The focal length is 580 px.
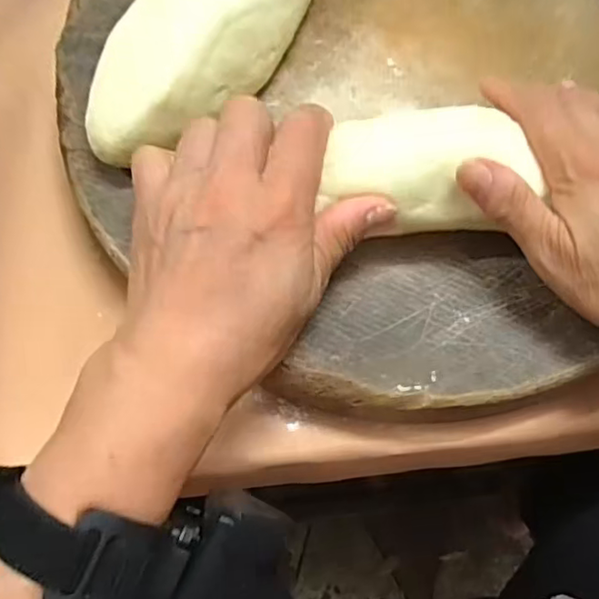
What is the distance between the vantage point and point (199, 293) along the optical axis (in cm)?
23.2

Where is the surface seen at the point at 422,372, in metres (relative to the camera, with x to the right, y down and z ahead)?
(0.058, 0.034, 0.261)

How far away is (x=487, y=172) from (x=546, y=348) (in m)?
0.086

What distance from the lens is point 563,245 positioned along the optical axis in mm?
234

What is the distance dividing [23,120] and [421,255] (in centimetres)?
24.1

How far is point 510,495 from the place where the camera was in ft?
2.572

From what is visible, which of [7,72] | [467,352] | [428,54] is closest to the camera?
[467,352]

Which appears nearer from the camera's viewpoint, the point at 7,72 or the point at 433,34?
the point at 433,34

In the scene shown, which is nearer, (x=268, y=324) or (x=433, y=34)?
(x=268, y=324)

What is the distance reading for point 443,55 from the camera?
1.094ft

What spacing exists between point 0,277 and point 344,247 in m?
0.187

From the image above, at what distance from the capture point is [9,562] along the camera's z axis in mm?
202

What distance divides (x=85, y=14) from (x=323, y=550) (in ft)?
2.642

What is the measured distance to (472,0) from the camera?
34.6 cm

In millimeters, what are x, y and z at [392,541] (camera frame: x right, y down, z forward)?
(156, 404, 907)

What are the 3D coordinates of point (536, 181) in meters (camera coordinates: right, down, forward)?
(0.107, -0.051, 0.258)

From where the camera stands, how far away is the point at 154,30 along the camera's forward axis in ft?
0.979

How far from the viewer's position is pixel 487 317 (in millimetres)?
271

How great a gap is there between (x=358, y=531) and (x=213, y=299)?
2.637 feet

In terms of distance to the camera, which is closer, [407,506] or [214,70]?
[214,70]

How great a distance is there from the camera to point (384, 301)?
0.279 metres

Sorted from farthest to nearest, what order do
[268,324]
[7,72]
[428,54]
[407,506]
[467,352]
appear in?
[407,506]
[7,72]
[428,54]
[467,352]
[268,324]

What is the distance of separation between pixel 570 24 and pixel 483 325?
0.186 m
